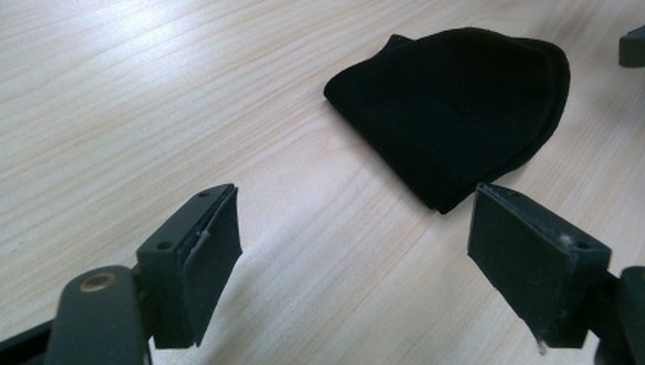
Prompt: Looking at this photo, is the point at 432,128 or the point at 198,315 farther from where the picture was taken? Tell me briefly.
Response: I'd go with the point at 432,128.

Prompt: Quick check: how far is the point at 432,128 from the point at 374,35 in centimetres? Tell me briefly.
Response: ~8.6 centimeters

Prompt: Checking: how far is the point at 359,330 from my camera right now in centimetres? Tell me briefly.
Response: 12.8 centimeters, roughly.

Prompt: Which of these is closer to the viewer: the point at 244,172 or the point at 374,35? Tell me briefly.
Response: The point at 244,172 is closest.

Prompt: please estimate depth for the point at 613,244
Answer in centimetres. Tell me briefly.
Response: 16.4 centimeters or so.

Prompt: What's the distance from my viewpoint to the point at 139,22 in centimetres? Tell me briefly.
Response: Roughly 18.6 centimeters from the viewpoint.

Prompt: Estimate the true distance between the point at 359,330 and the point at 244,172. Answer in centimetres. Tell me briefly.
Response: About 8.4 centimeters.

